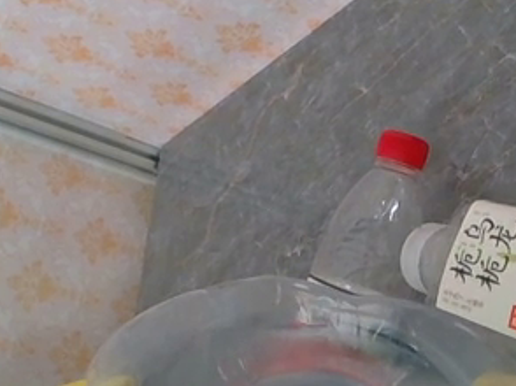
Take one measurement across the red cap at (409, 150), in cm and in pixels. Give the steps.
Actual size: about 3.0 cm
Edges: (380, 141), (427, 156)
Apparent size = sqrt((427 - 380)^2 + (156 - 141)^2) = 49 px
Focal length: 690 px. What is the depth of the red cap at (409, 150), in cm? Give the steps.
Depth = focal length * actual size / apparent size = 690 * 3.0 / 49 = 42.2 cm
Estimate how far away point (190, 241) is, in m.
0.702
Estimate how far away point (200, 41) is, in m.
0.690
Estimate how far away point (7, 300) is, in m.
0.753
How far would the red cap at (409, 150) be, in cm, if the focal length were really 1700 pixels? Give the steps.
Depth = focal length * actual size / apparent size = 1700 * 3.0 / 49 = 104.1 cm
